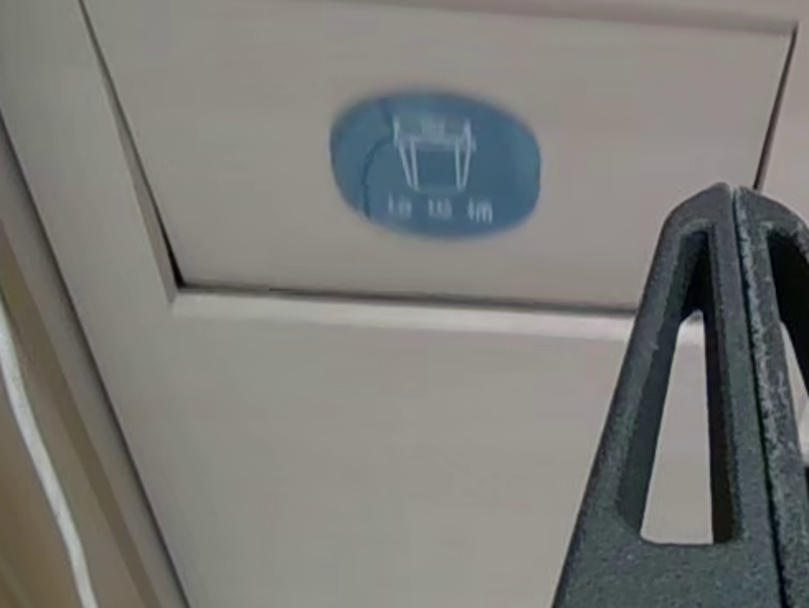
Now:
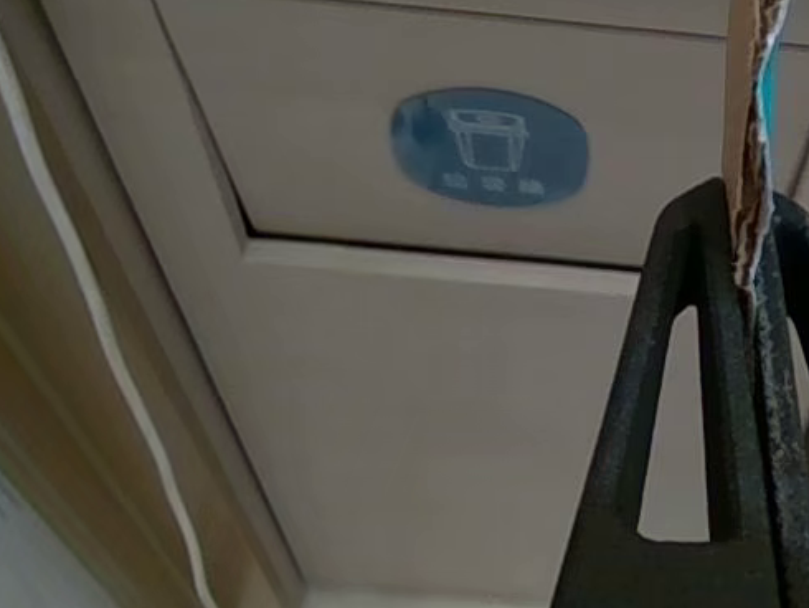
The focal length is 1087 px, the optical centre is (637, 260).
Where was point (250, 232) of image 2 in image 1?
[178, 281]
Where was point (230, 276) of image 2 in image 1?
[157, 332]
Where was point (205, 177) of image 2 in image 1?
[132, 210]
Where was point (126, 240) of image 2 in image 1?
[44, 285]
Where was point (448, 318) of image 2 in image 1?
[394, 374]
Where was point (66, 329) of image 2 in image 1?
out of view
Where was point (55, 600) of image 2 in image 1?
out of view
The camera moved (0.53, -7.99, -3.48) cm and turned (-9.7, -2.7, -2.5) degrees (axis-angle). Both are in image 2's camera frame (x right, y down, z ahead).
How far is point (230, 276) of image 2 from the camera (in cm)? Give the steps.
Same point in image 1: (157, 332)
Lens distortion: small
With the camera's turn undone = (157, 332) rotated by (9.7, 2.7, 2.5) degrees = (216, 128)
Parallax in y = 128 − 276 = -148 px
Pixels from centre = 128 − 260 = -132 px
Depth = (focal length × move down − pixels from centre × move ahead) / parallax = (1087 × (-7.99) − (-132) × (-3.48)) / (-148) = (-8685.13 − 459.36) / (-148) = -9144.49 / (-148) = 61.8 cm
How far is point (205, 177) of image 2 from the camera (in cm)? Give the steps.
Same point in image 1: (132, 210)
Lens distortion: small
With the camera's turn undone = (132, 210) rotated by (9.7, 2.7, 2.5) degrees = (189, 4)
Parallax in y = 4 − 177 = -173 px
Pixels from centre = 4 − 260 = -256 px
Depth = (focal length × move down − pixels from centre × move ahead) / parallax = (1087 × (-7.99) − (-256) × (-3.48)) / (-173) = (-8685.13 − 890.88) / (-173) = -9576.01 / (-173) = 55.4 cm
